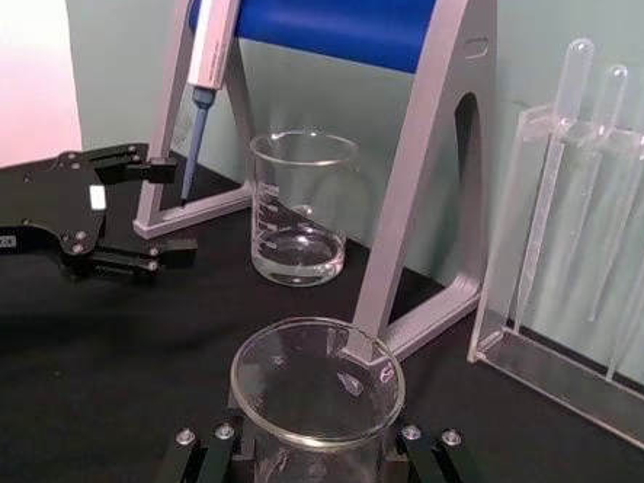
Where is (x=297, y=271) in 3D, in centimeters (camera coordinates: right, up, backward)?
(-2.2, -2.5, -50.3)

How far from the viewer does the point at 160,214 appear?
0.585m

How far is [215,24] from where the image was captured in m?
0.451

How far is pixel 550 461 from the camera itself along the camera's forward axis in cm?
35.5

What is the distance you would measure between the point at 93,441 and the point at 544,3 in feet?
1.344

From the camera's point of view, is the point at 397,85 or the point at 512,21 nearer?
the point at 512,21

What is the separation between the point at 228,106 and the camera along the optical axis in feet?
2.243

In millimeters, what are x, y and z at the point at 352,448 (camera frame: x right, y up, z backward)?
(7, -52, -148)

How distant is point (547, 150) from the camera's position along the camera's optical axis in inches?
14.33

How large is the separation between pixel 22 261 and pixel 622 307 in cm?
49.3

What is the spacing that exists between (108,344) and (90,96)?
699mm

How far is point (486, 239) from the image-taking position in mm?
467

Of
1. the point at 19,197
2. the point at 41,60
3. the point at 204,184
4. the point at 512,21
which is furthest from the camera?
the point at 41,60

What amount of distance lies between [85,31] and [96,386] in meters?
0.749

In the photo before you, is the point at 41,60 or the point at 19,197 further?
the point at 41,60

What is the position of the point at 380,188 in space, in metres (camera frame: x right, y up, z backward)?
(0.056, 0.052, -0.558)

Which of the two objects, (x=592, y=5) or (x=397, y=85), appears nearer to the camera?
(x=592, y=5)

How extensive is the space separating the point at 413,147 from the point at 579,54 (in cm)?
10.8

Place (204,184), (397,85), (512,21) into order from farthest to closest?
(204,184), (397,85), (512,21)

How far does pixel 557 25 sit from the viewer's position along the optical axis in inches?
15.49

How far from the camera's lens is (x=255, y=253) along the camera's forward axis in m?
0.515

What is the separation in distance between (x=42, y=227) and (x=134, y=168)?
0.270 feet

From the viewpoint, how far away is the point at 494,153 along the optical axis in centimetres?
45.4
